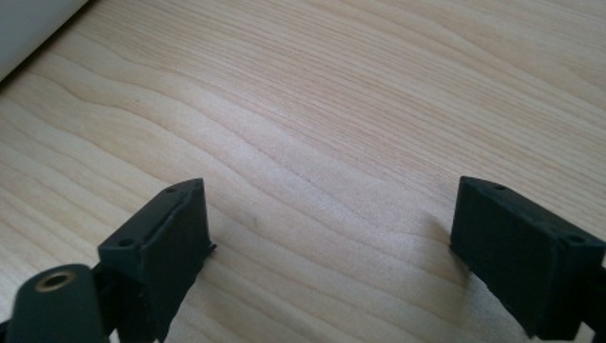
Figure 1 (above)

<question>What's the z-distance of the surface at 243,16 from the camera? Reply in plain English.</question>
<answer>Close to 16.9 centimetres.</answer>
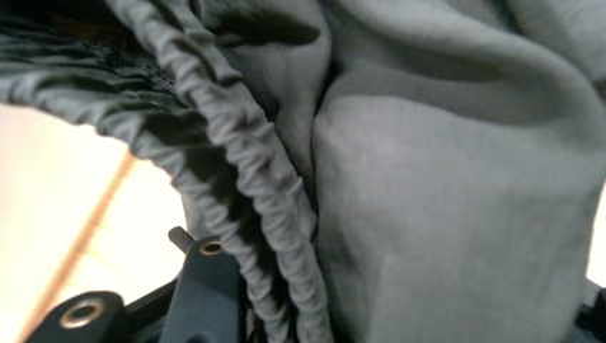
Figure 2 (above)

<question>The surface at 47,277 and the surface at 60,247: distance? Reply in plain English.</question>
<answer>Roughly 1.4 centimetres in a straight line.</answer>
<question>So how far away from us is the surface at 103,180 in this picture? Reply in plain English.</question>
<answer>Somewhere near 16.0 centimetres.</answer>
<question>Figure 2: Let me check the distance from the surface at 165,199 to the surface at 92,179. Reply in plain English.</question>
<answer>Somewhere around 3.6 centimetres.</answer>
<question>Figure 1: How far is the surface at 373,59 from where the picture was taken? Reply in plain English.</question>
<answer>Approximately 15.4 centimetres.</answer>
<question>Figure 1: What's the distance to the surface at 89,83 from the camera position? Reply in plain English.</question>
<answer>About 14.1 centimetres from the camera.</answer>
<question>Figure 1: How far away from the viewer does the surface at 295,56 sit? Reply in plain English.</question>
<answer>That's 15.5 centimetres.</answer>
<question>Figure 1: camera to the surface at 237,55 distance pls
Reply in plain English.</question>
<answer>Depth: 15.5 centimetres.</answer>
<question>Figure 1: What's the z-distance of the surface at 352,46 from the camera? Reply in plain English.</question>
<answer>Estimated at 15.8 centimetres.</answer>
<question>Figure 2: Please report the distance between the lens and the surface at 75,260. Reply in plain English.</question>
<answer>15.6 centimetres from the camera.</answer>
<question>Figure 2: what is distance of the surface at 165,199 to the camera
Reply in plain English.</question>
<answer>Maybe 16.8 centimetres.</answer>
